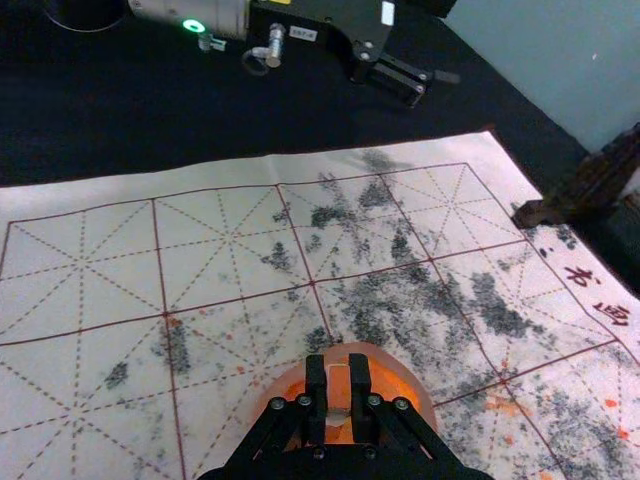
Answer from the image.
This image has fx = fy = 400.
From the viewpoint of this photo, the orange ink dish at 407,388 is 9 inches away.
In this image, the depth of pixel 607,245 is roughly 14 inches.
From the viewpoint of this photo, the small block at 339,384 is 6 inches away.
Looking at pixel 63,404 and pixel 265,129, the camera sits closer to pixel 63,404.
Pixel 378,186 is at a depth of 14 inches.
Between pixel 171,69 and pixel 604,432, the one closer to the camera is pixel 604,432.
